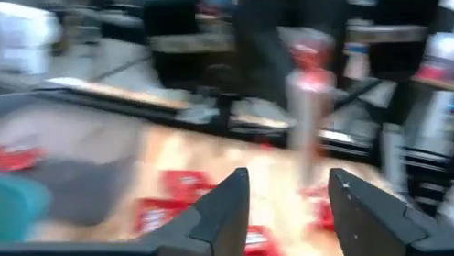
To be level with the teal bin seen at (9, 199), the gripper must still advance 4.4 inches.
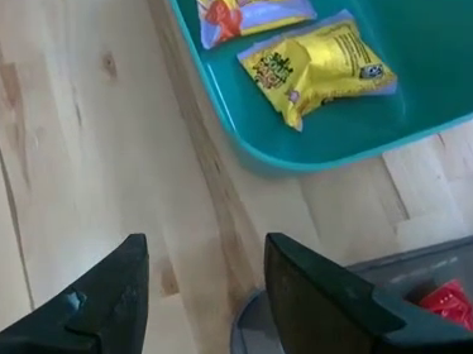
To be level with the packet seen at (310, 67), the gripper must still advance 5.8 inches.
